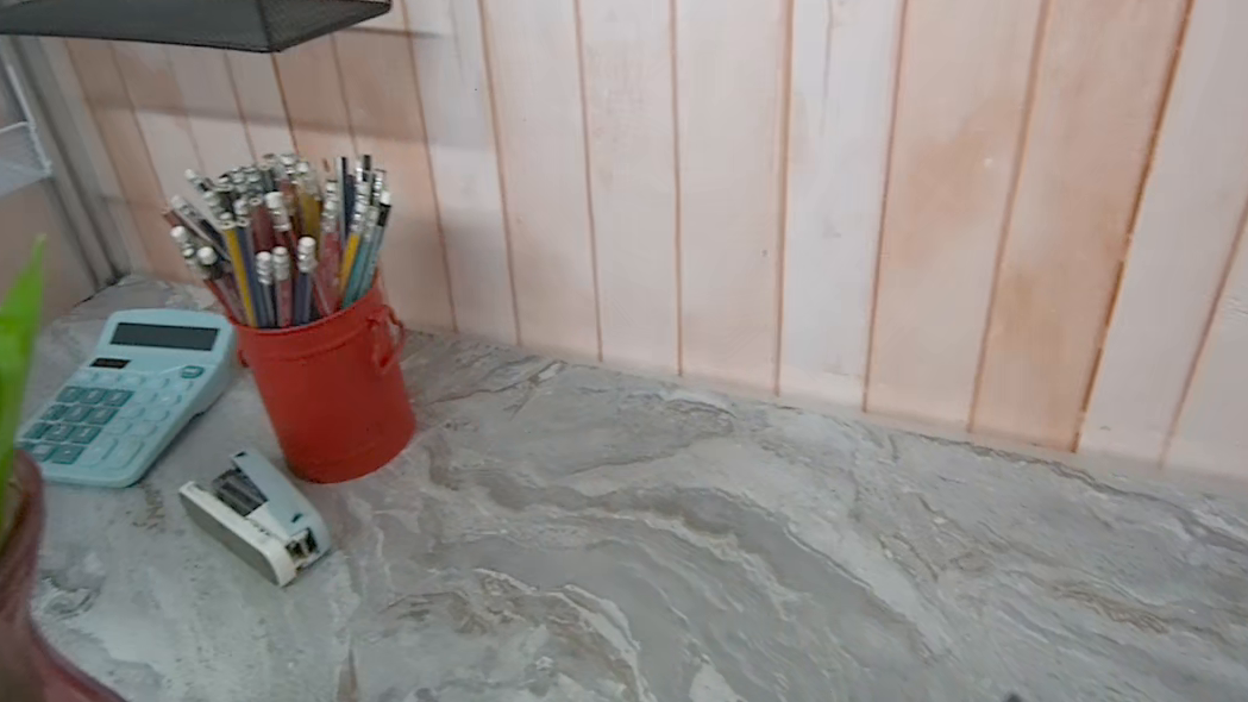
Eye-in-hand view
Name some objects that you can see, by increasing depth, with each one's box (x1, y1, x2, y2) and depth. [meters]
1. white stapler: [178, 451, 332, 587]; 0.493 m
2. light blue calculator: [18, 308, 237, 488]; 0.626 m

